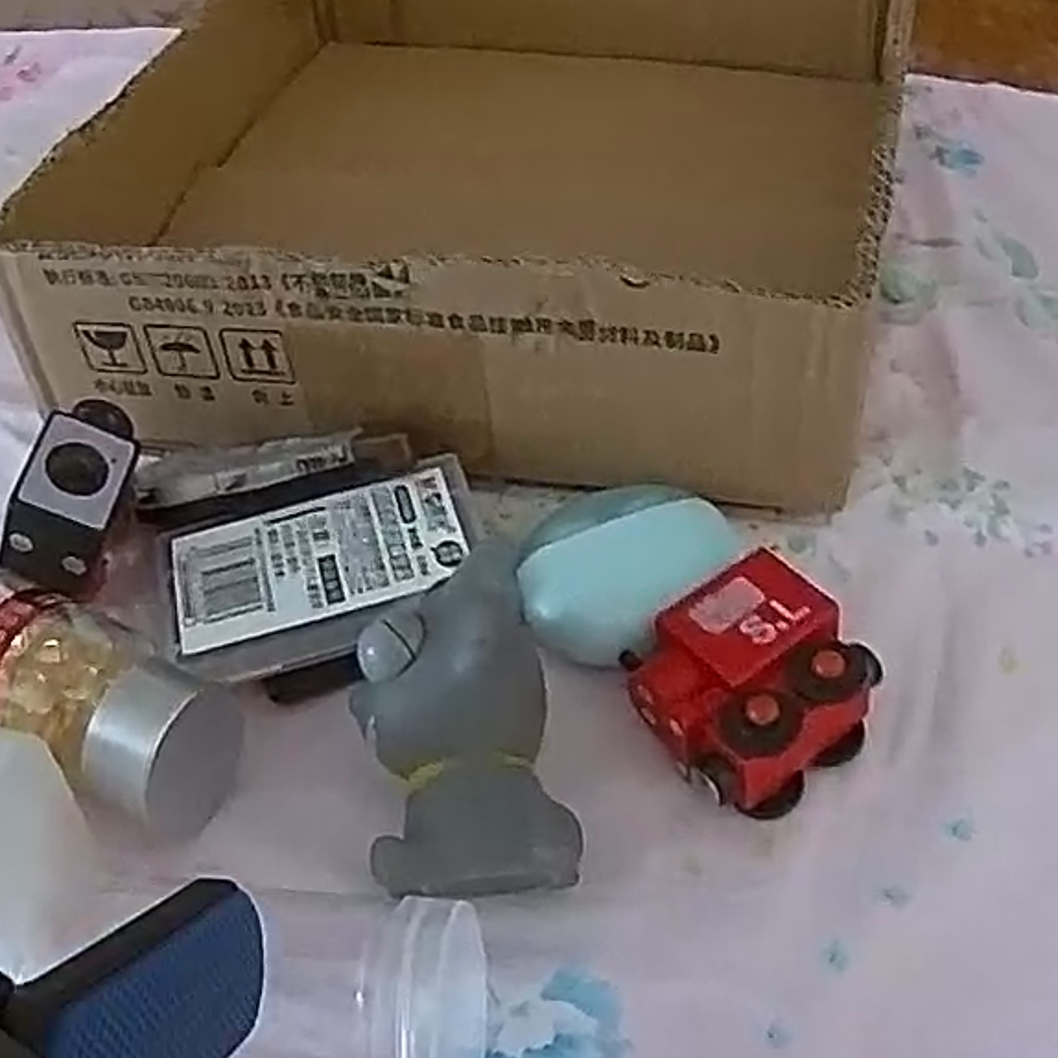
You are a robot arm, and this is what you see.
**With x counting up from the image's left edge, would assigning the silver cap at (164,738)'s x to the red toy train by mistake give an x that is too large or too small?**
too small

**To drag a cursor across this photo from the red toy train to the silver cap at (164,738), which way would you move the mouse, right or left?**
left

